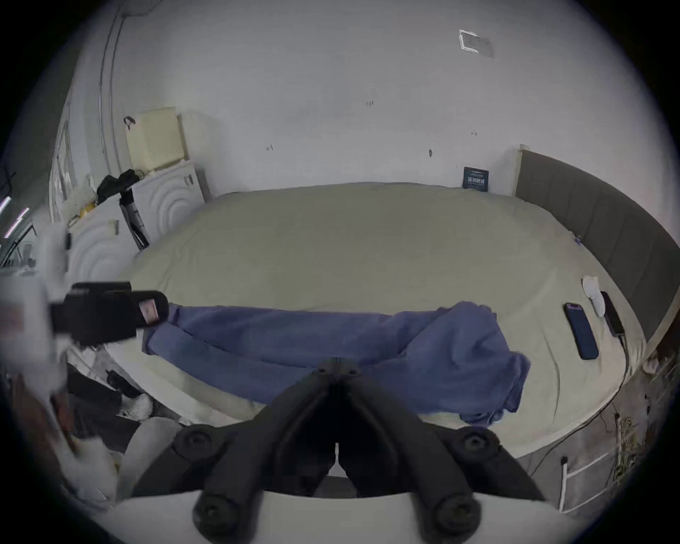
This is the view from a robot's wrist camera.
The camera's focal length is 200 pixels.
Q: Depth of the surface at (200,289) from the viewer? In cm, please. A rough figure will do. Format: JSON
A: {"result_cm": 41}
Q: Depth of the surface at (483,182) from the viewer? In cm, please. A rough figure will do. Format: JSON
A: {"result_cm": 97}
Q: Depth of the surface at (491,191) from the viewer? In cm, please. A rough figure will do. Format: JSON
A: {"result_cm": 98}
